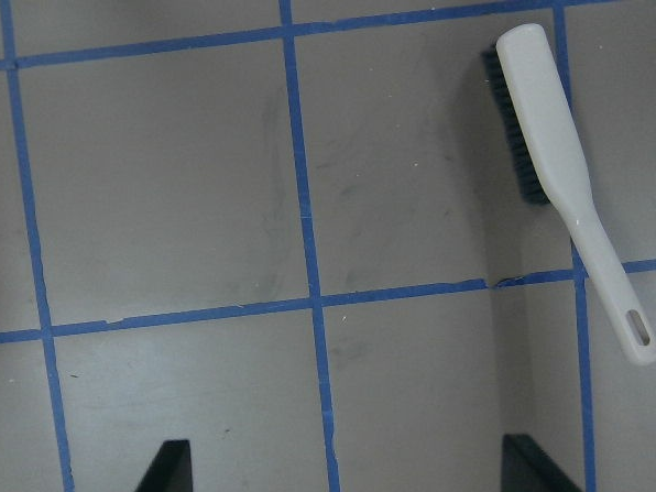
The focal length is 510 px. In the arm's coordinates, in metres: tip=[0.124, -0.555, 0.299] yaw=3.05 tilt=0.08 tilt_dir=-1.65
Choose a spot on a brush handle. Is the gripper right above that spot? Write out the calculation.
Brush handle: pixel (615, 291)
Spot straight below the gripper: (321, 323)
Error right in the image ~ 0.222 m
Error up in the image ~ 0.030 m
Image right, in the arm's axes = (cos(yaw), sin(yaw)) = (cos(3.05), sin(3.05)) = (-0.996, 0.091)
Image up, in the arm's axes = (-sin(yaw), cos(yaw)) = (-0.091, -0.996)
Move = error right * image right + error up * image up = 0.222 * (-0.996, 0.091) + 0.030 * (-0.091, -0.996) = (-0.224, -0.010) m
Target = tip + move = (0.124, -0.555) + (-0.224, -0.010) = (-0.100, -0.565) m
Length of the move = sqrt((-0.224)**2 + (-0.010)**2) = 0.224 m
Lined up (within 0.02 m)? 0.224 >= 0.02, so no
